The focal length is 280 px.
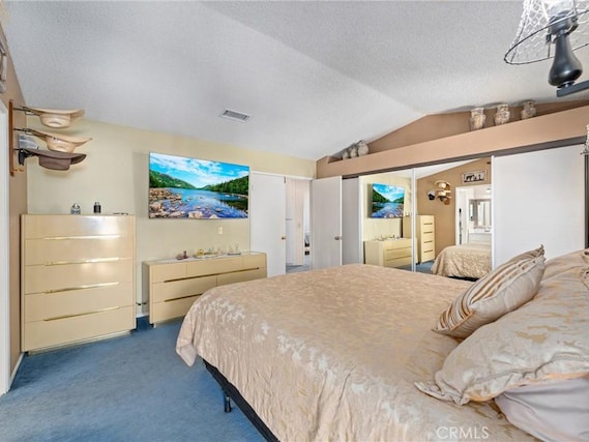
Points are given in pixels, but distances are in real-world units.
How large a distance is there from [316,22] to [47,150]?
106 inches

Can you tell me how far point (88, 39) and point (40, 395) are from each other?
2.74m

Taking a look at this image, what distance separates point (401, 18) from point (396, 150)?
245 cm

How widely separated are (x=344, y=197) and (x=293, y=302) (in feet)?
11.9

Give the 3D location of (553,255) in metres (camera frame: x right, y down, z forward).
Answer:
(2.72, 0.36, 3.10)

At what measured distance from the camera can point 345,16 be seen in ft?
7.09

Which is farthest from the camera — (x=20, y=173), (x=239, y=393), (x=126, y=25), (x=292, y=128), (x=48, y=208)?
(x=292, y=128)

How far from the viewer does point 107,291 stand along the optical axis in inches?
114

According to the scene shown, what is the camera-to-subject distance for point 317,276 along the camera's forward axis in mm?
2503

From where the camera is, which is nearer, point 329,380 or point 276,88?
point 329,380

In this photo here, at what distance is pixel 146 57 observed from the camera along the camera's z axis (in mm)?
2442

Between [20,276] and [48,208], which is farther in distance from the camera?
[48,208]

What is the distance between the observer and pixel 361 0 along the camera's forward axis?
1997 mm

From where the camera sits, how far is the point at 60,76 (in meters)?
2.50

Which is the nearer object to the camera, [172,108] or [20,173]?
[20,173]

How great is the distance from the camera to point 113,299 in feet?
9.61

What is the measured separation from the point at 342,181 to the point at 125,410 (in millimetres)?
4358

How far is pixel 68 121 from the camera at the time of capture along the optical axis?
2611 millimetres

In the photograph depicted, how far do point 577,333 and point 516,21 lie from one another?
235cm

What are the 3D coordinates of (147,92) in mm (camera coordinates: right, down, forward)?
(-1576, -1371, 2925)

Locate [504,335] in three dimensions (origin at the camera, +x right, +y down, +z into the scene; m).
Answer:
(0.61, 0.34, 0.85)

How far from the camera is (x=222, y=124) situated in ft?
12.4

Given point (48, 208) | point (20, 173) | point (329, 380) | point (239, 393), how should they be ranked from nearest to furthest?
point (329, 380), point (239, 393), point (20, 173), point (48, 208)
